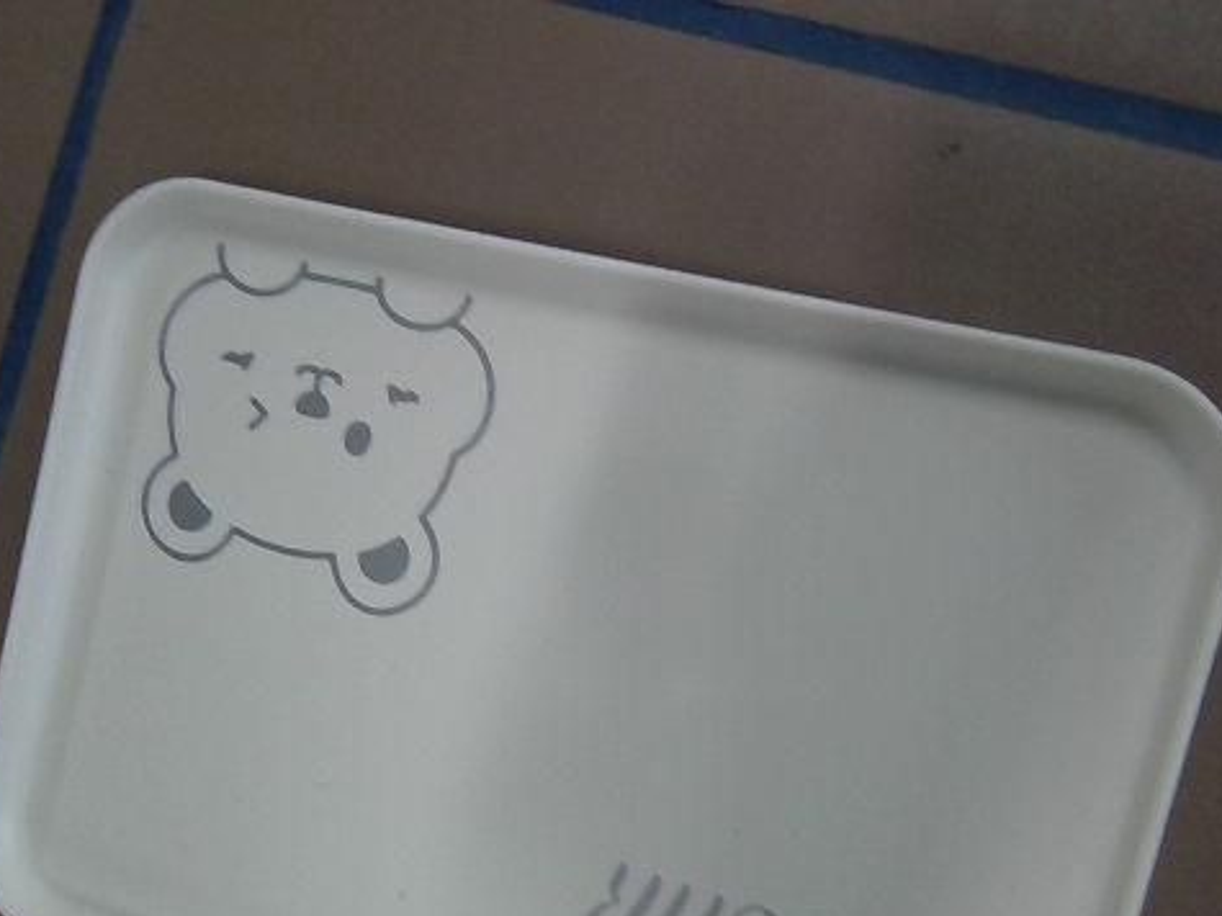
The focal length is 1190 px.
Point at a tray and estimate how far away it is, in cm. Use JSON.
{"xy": [608, 696], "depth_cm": 31.3}
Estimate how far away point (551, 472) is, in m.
0.316
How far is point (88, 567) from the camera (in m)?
0.350
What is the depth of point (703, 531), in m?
0.306
